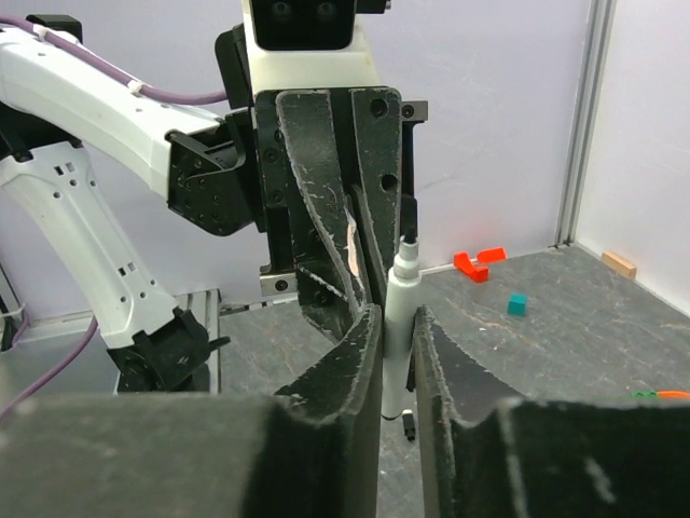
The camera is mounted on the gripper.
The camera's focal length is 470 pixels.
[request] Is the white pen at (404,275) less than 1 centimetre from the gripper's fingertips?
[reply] No.
